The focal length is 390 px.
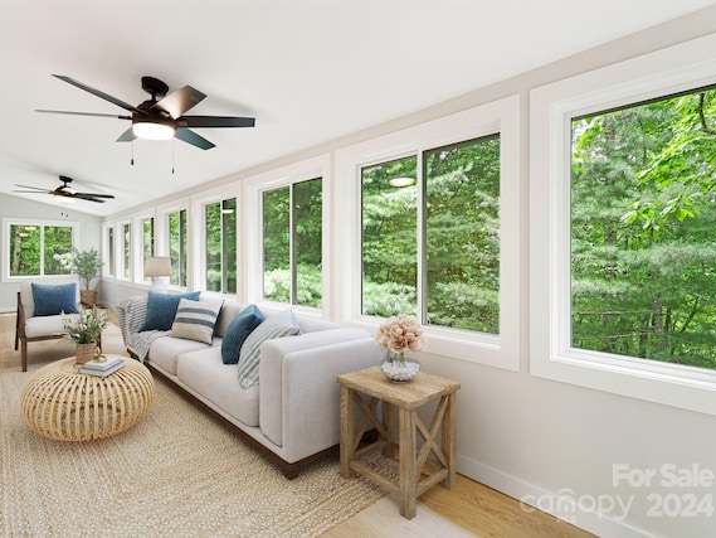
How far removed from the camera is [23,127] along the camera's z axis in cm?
422

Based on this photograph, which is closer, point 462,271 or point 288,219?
point 462,271

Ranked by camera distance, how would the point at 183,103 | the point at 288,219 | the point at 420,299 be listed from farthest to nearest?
the point at 288,219, the point at 420,299, the point at 183,103

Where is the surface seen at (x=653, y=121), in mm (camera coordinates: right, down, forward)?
(1451, -725, 1987)

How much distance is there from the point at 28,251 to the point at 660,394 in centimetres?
1154

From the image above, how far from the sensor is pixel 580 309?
220 cm

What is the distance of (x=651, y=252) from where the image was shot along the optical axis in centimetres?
199

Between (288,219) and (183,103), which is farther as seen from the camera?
(288,219)

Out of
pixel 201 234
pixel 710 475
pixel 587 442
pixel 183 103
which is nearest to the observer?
pixel 710 475

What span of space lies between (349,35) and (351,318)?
7.06 ft

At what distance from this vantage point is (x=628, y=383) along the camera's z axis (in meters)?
1.88

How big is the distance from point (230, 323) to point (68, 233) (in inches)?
331

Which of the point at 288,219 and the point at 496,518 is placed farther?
the point at 288,219

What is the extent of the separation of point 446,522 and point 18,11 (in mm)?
3739

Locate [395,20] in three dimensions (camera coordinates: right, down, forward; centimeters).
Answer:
(19, -125, 197)

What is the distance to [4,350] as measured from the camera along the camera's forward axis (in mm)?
5099

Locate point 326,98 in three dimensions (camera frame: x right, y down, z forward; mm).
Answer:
(-235, -1247, 2845)

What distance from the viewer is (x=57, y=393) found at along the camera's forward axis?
2482 mm

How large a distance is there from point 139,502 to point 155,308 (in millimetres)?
2680

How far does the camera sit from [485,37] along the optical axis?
2006mm

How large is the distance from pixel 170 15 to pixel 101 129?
2.61 meters

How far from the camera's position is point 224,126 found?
2711mm

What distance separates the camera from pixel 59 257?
361 inches
